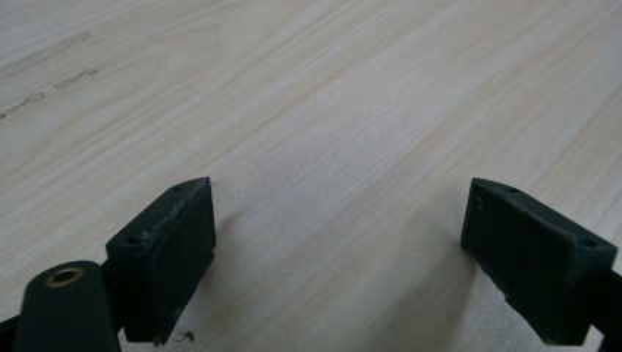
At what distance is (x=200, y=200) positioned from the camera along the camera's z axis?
0.270 ft

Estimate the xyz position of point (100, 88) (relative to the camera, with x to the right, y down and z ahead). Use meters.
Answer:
(-0.091, -0.038, 0.136)

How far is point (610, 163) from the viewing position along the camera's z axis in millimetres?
117

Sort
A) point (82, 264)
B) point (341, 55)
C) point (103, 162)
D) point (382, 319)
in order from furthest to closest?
point (341, 55) → point (103, 162) → point (382, 319) → point (82, 264)

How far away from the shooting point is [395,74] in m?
0.14

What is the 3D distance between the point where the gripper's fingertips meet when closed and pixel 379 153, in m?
0.02

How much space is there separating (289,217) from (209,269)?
0.100ft

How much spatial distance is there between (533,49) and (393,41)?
0.210ft

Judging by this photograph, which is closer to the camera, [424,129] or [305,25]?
[424,129]

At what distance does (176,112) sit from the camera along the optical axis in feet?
0.43

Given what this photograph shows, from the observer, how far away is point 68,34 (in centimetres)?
15.3

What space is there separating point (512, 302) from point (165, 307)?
7.8 cm

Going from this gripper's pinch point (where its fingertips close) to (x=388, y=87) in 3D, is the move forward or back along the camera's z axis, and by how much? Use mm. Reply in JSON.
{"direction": "forward", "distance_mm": 22}

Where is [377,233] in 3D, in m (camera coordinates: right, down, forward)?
(0.022, 0.019, 0.106)

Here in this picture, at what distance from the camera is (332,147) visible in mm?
121

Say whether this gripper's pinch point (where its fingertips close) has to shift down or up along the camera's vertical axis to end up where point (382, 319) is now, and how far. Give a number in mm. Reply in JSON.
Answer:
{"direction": "down", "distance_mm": 35}

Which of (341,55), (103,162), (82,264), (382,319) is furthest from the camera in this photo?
(341,55)

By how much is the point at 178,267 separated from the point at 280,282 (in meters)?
0.04

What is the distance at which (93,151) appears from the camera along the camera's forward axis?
0.12 m

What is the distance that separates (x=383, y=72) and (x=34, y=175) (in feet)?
0.47

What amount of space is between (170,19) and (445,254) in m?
0.16

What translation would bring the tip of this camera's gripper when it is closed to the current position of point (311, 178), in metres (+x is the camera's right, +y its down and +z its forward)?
(-0.009, -0.007, 0.002)

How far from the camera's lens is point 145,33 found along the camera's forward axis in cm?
15.3

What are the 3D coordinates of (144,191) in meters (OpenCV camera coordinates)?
(-0.060, 0.005, 0.114)

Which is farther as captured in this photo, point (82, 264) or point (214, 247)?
point (214, 247)

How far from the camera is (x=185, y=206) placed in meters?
0.08

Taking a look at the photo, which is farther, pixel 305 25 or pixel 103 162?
pixel 305 25
